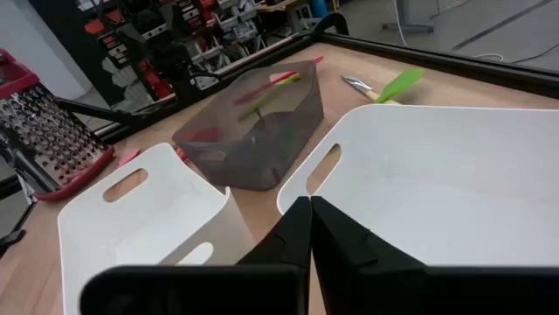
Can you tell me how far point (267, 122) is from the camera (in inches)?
18.66

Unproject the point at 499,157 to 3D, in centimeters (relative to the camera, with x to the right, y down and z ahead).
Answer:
(16.3, -0.2, 20.8)

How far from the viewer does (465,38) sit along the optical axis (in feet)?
7.733

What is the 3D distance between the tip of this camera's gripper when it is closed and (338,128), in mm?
150

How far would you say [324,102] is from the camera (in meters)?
0.465

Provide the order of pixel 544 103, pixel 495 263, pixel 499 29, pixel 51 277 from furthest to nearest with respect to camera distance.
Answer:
pixel 499 29 > pixel 51 277 > pixel 544 103 > pixel 495 263

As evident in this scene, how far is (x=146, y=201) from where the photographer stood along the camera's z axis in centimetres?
37.3

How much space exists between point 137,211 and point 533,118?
1.346 ft

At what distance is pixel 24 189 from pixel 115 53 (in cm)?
33.9

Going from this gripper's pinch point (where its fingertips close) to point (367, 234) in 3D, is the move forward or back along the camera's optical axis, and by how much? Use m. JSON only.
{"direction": "back", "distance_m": 0.037}

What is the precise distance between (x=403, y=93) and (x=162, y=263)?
1.219ft

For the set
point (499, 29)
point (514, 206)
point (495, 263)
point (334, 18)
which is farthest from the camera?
point (499, 29)

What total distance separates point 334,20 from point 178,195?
0.614 m

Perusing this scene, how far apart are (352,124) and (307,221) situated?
0.625ft

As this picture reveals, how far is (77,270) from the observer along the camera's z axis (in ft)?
0.773

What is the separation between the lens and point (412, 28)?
114.23 inches

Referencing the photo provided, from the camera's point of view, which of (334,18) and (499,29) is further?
(499,29)

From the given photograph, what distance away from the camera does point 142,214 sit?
37.5 cm

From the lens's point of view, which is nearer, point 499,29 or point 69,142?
point 69,142

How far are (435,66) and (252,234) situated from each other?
36.4 cm

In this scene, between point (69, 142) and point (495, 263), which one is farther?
point (69, 142)

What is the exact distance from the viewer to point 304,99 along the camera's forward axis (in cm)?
35.5

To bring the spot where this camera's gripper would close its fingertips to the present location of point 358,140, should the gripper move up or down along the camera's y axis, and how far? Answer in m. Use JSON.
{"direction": "up", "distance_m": 0.037}

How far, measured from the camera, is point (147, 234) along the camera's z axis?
0.353 m

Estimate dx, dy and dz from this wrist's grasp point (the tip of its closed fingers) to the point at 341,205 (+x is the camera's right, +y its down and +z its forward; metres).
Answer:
(0.047, 0.023, 0.152)

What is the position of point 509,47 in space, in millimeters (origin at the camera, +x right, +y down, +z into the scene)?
(1651, -810, 2010)

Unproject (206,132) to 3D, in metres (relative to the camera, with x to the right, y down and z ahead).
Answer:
(-0.103, -0.039, 0.397)
